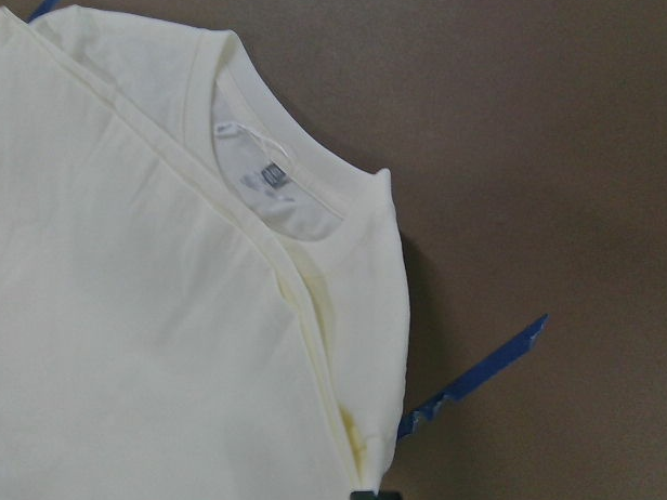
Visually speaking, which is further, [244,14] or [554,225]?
[244,14]

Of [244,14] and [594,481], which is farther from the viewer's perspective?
[244,14]

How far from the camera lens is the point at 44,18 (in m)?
0.363

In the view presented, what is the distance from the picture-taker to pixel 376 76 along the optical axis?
0.307 m

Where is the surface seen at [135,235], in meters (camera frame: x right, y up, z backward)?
(-0.128, 0.009, -0.323)

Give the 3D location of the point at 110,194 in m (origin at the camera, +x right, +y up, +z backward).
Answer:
(-0.148, 0.037, -0.333)

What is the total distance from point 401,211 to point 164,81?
179mm

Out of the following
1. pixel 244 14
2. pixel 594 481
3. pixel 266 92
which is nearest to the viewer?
pixel 594 481

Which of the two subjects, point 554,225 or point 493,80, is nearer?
point 554,225

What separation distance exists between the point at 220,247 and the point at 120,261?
3.02 inches

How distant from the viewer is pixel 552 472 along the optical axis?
0.260m

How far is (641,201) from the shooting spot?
0.253m

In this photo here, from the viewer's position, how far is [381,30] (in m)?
0.308

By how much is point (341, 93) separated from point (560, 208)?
146mm

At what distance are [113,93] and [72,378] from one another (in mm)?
194

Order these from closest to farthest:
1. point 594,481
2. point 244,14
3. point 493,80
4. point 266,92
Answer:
point 594,481, point 493,80, point 266,92, point 244,14

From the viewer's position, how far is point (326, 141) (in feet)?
1.012

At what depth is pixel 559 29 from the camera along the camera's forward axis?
0.270 metres

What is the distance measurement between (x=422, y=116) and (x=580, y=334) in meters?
0.149

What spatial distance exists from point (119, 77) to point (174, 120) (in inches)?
2.28

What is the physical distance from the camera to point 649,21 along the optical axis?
0.256 metres

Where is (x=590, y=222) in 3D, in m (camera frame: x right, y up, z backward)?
(0.133, 0.014, -0.259)

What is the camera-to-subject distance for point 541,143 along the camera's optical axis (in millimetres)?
275
